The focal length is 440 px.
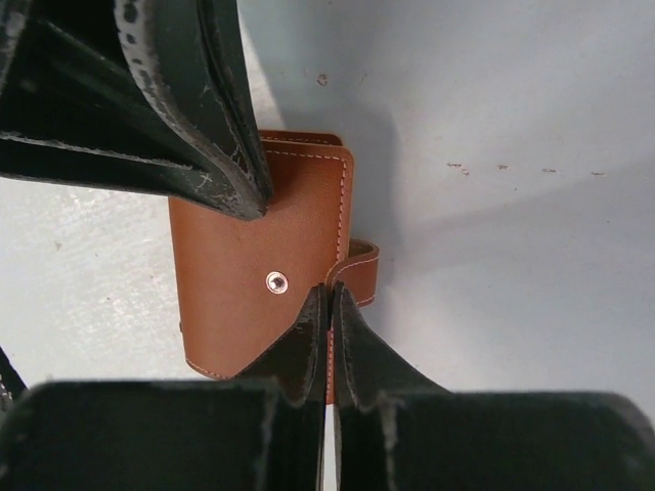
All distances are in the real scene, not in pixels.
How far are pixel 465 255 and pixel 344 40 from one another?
90 mm

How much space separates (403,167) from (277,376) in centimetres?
10.6

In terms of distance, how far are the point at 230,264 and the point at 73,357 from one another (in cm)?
14.9

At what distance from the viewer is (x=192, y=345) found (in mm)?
189

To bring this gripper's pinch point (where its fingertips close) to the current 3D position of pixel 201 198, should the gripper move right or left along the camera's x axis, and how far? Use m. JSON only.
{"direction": "left", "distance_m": 0.041}

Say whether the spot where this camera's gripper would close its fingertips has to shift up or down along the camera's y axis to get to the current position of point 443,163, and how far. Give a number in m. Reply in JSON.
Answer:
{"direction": "up", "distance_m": 0.047}

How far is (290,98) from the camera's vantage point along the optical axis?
0.541 ft

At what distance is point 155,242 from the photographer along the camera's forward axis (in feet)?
0.681

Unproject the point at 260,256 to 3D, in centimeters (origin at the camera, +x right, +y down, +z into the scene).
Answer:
(-2.5, 0.4, 16.5)

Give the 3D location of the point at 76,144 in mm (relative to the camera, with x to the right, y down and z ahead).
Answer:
(-56, -23, 99)

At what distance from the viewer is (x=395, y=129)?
0.158m

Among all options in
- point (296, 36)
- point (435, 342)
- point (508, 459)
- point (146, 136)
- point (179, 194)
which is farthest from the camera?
point (435, 342)

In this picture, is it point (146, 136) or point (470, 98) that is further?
point (470, 98)

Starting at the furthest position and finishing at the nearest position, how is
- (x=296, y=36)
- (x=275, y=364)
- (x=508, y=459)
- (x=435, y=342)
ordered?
1. (x=435, y=342)
2. (x=296, y=36)
3. (x=275, y=364)
4. (x=508, y=459)

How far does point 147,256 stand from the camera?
212mm

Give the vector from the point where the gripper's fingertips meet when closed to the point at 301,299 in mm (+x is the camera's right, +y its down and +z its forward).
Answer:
(-11, 3, 15)

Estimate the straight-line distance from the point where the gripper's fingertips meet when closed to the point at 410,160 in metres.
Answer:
0.058

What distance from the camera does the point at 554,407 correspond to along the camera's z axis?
0.031m

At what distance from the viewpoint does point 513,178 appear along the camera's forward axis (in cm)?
15.3

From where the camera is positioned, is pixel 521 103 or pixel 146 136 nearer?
pixel 146 136

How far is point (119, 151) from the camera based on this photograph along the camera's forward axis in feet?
0.346

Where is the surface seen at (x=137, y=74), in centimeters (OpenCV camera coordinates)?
(-2.8, -2.5, 6.5)

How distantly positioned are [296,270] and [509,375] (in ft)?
0.328

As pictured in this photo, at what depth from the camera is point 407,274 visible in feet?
0.583

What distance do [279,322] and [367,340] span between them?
0.078 meters

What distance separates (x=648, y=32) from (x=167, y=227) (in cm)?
19.2

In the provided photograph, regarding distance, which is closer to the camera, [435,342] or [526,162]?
[526,162]
